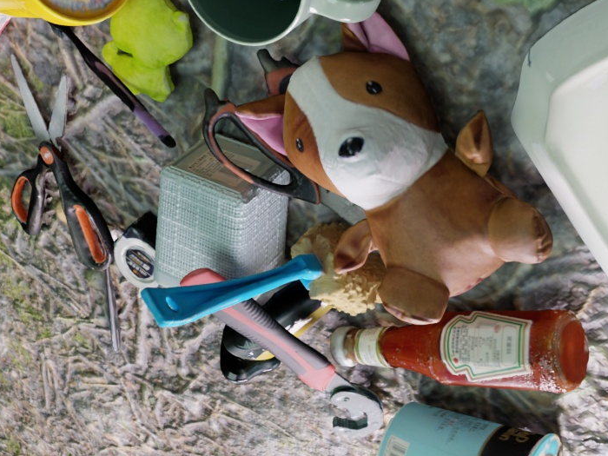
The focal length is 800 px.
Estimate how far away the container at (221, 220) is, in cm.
64.9
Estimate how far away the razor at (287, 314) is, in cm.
70.6
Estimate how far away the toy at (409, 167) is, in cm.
52.0
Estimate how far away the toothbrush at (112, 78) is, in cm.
65.4
